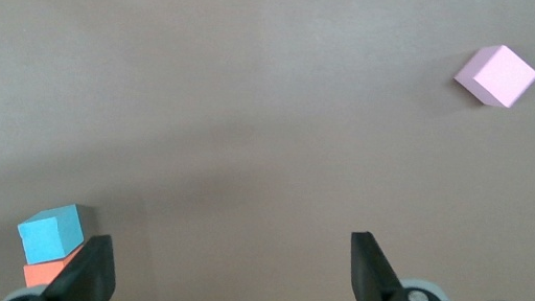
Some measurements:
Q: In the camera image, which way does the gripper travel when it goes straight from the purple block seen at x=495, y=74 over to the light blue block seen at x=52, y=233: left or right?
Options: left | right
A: left
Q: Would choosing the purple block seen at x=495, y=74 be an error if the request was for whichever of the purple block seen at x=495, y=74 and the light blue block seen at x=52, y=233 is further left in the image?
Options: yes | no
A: yes
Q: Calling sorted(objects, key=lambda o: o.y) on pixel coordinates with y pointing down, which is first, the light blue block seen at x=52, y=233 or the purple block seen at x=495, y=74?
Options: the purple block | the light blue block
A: the purple block
